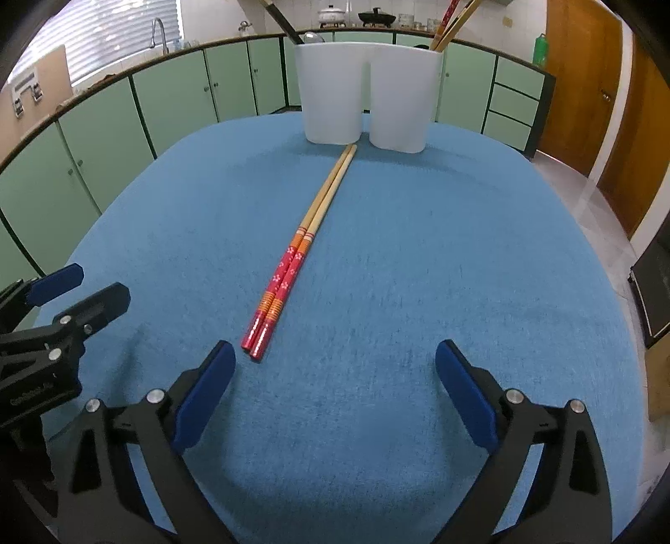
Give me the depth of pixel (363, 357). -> about 122 millimetres
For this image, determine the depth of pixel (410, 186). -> about 214 millimetres
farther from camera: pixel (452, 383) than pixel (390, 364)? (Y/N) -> N
